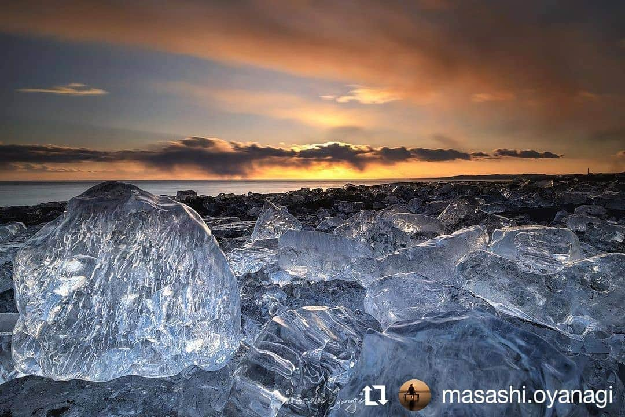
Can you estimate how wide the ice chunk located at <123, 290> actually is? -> 390 millimeters
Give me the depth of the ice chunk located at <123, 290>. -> 683 millimeters
